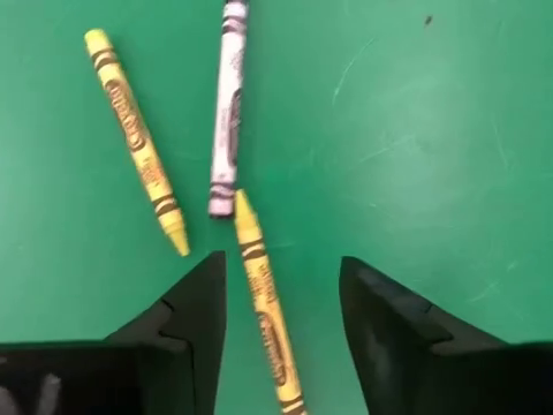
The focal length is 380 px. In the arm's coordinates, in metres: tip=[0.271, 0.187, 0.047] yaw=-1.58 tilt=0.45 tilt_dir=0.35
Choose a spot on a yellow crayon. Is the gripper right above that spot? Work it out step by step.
Yellow crayon: pixel (264, 296)
Spot straight below the gripper: (292, 263)
Offset right in the picture ≈ -0.009 m
Offset up in the picture ≈ -0.012 m
Picture right, in the arm's axes = (cos(yaw), sin(yaw)) = (cos(-1.58), sin(-1.58)) = (-0.009, -1.000)
Picture up, in the arm's axes = (-sin(yaw), cos(yaw)) = (1.000, -0.009)
Move = offset right × picture right + offset up × picture up = -0.009 × (-0.009, -1.000) + (-0.012) × (1.000, -0.009) = (-0.012, 0.009) m
Target = tip + move = (0.271, 0.187) + (-0.012, 0.009) = (0.259, 0.196) m
Distance to move = √((-0.012)² + 0.009²) = 0.015 m
Lined up (within 0.02 m)? 0.015 < 0.02, so yes
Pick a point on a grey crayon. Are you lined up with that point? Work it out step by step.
Grey crayon: pixel (227, 110)
Spot straight below the gripper: (292, 263)
Offset right in the picture ≈ -0.023 m
Offset up in the picture ≈ 0.055 m
Picture right, in the arm's axes = (cos(yaw), sin(yaw)) = (cos(-1.58), sin(-1.58)) = (-0.009, -1.000)
Picture up, in the arm's axes = (-sin(yaw), cos(yaw)) = (1.000, -0.009)
Move = offset right × picture right + offset up × picture up = -0.023 × (-0.009, -1.000) + 0.055 × (1.000, -0.009) = (0.055, 0.023) m
Target = tip + move = (0.271, 0.187) + (0.055, 0.023) = (0.326, 0.210) m
Distance to move = √(0.055² + 0.023²) = 0.060 m
Lined up (within 0.02 m)? 0.060 ≥ 0.02, so no
